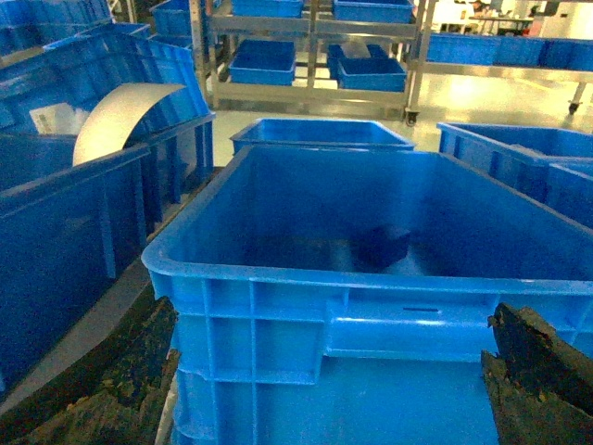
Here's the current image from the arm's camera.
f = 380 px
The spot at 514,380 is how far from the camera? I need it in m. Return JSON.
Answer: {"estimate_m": 0.09}
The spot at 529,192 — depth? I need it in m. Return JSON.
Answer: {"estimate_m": 0.60}
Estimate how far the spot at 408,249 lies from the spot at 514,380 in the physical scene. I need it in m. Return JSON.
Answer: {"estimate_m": 0.52}
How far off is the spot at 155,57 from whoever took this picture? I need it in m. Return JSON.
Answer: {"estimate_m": 0.71}
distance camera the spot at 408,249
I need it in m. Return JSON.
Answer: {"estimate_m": 0.60}
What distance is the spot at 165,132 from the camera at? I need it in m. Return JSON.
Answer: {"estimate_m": 0.65}
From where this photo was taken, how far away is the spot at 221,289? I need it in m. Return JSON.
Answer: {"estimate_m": 0.21}
